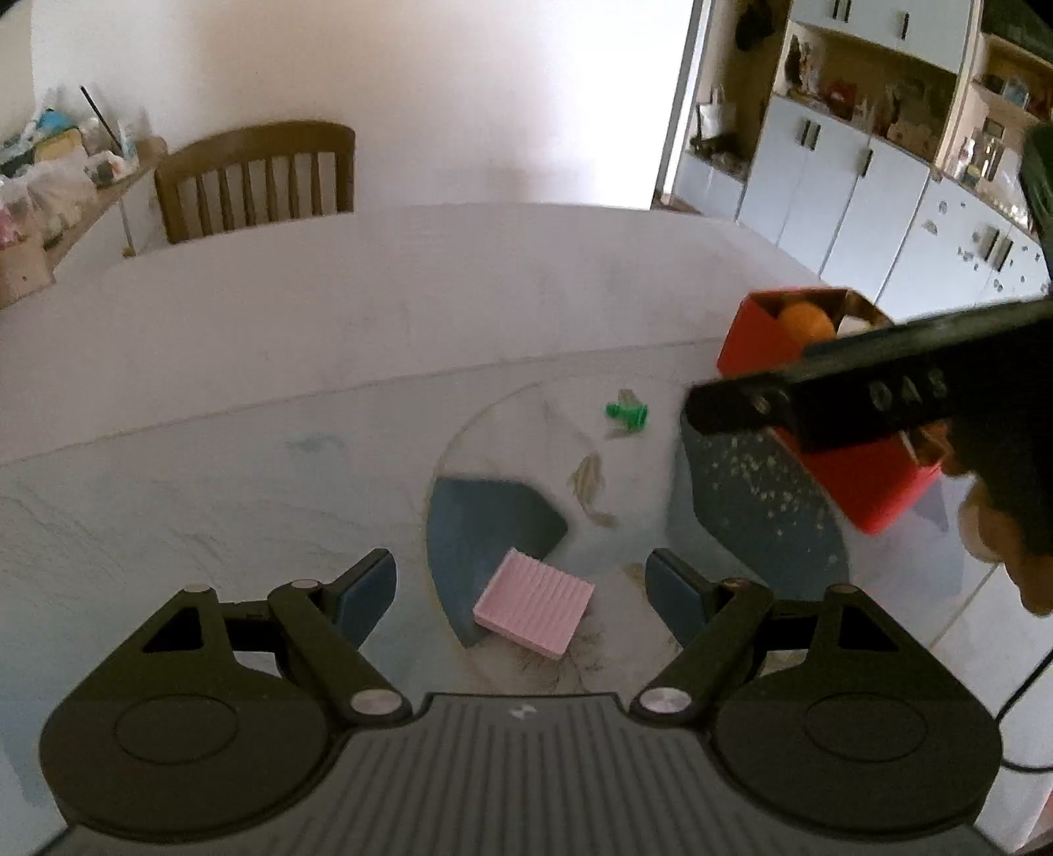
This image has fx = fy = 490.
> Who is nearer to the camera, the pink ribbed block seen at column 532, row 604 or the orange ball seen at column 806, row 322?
pink ribbed block
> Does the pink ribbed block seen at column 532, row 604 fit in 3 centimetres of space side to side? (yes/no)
no
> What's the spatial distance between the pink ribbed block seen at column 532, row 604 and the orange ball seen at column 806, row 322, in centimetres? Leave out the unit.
29.2
